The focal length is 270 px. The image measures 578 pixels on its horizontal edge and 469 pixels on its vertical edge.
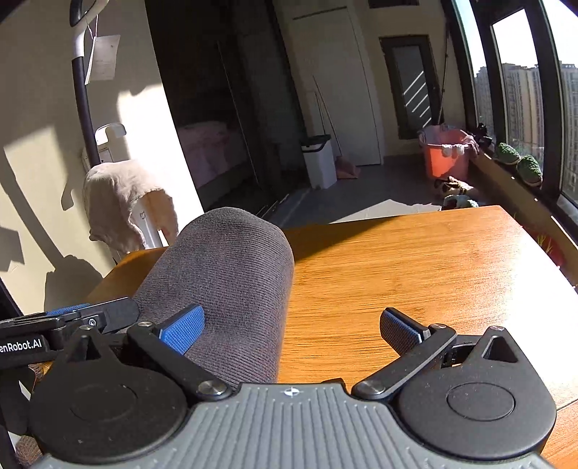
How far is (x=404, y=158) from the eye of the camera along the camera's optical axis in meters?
2.205

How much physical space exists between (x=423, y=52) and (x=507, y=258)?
94.80 inches

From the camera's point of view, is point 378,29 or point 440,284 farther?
point 378,29

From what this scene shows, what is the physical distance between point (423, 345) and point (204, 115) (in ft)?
6.878

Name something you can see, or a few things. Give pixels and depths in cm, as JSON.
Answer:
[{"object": "table", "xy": [415, 263], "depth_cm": 23.4}, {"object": "garment", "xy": [241, 288], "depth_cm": 16.5}]

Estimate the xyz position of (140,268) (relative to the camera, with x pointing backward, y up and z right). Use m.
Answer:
(-0.369, -0.036, -0.233)

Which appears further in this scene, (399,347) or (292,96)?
(292,96)

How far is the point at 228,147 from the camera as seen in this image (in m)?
2.145

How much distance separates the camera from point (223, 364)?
12.3 cm

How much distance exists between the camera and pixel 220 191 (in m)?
2.096

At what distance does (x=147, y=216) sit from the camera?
1.646ft

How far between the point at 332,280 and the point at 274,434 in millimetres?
207

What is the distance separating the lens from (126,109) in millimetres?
662

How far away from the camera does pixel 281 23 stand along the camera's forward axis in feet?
6.091

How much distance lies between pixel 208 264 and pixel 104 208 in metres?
0.404

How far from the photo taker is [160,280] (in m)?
0.163

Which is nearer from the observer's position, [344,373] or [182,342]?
[182,342]

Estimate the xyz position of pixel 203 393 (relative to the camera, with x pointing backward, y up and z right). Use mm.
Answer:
(-53, -34, -20)
